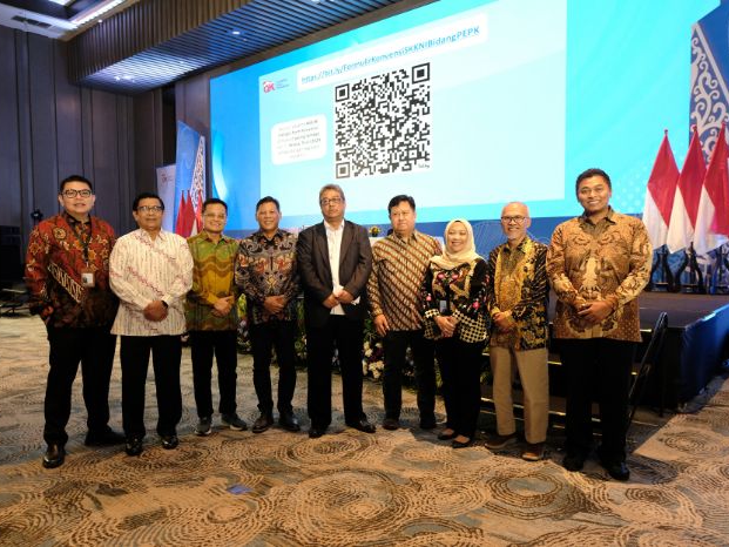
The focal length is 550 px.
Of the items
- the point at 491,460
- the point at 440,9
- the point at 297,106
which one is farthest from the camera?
the point at 297,106

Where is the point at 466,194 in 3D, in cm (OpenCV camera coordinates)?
(114, -89, 616)

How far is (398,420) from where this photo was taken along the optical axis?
10.7 ft

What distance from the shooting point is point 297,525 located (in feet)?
6.68

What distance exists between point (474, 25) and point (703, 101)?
237cm

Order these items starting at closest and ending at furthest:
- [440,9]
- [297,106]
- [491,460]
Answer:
[491,460], [440,9], [297,106]

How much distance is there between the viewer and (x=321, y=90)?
24.2 ft

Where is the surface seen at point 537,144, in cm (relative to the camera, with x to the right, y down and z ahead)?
(173, -129, 555)

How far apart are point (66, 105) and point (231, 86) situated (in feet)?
15.0

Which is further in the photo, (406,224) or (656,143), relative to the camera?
(656,143)

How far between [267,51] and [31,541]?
26.7 feet

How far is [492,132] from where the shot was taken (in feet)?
19.3

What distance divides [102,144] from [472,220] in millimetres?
8976

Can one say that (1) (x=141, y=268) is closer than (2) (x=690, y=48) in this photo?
Yes

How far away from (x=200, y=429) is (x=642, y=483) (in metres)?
2.23

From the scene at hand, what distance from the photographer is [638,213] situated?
5214 millimetres

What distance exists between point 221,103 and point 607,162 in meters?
6.28

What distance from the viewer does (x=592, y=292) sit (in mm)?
2438

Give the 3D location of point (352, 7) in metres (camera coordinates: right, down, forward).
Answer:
(-0.16, -3.49, 7.21)

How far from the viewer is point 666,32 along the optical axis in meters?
4.91

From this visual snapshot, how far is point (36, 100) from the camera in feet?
35.2

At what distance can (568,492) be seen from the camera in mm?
2325

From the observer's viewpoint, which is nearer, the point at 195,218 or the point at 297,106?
the point at 297,106
